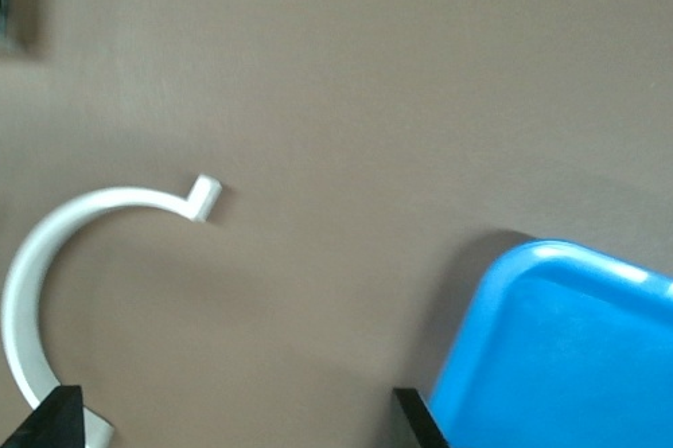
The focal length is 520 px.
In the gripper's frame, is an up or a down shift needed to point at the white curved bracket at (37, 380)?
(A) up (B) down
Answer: (B) down
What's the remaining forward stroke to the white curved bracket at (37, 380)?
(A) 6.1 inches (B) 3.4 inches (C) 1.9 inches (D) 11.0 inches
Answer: (A) 6.1 inches
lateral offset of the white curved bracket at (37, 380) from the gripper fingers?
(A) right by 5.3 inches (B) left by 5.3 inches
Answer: (B) left by 5.3 inches
